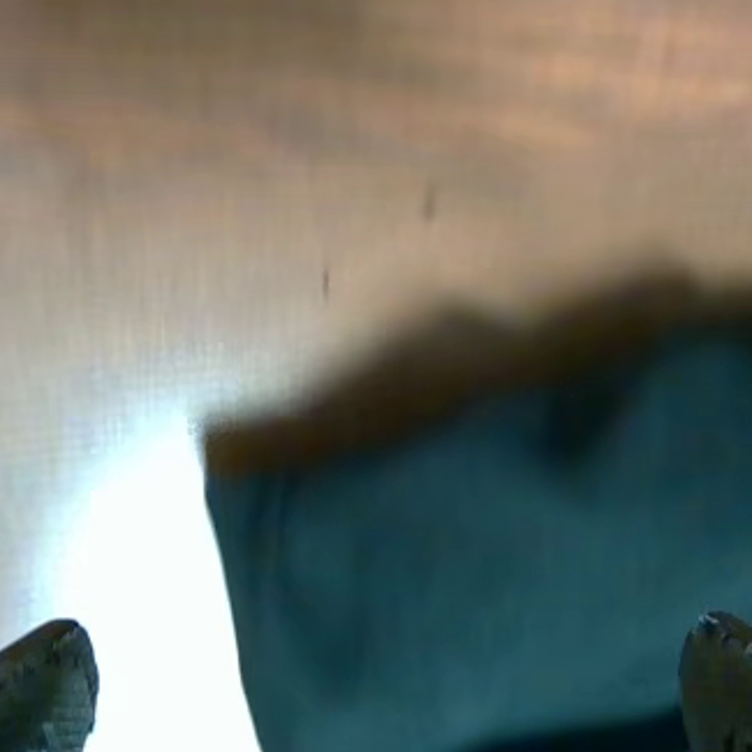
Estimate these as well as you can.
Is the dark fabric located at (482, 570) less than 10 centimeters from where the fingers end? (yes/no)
no
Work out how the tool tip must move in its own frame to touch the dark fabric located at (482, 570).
3.0 centimeters to the right, then 9.1 centimeters down, then 12.7 centimeters forward
